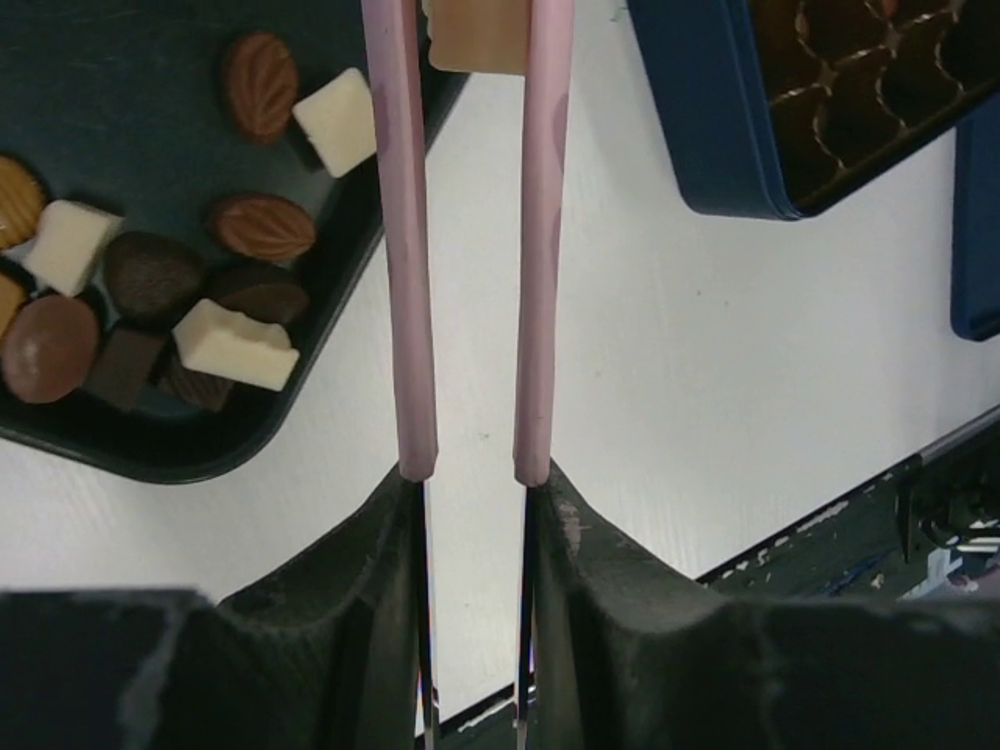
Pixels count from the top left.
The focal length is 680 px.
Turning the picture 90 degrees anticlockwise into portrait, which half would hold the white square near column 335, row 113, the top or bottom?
Bottom.

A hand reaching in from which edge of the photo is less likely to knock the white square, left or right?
Right.

